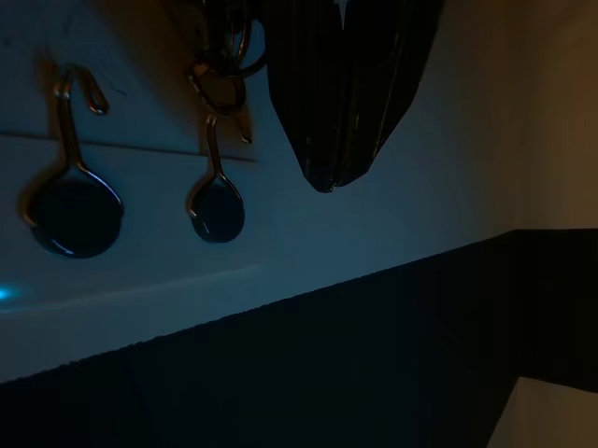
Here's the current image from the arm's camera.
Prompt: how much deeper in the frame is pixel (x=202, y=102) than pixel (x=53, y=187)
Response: 2.8 cm

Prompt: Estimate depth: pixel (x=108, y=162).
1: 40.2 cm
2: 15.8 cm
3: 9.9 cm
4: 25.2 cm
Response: 3

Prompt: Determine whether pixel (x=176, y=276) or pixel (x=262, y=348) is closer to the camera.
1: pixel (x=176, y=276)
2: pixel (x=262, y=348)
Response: 1

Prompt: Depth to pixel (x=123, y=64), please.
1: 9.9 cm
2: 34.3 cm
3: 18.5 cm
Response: 1

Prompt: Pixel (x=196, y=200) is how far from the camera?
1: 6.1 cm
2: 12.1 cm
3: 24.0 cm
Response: 2

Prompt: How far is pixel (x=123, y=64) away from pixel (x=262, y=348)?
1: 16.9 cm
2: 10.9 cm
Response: 2

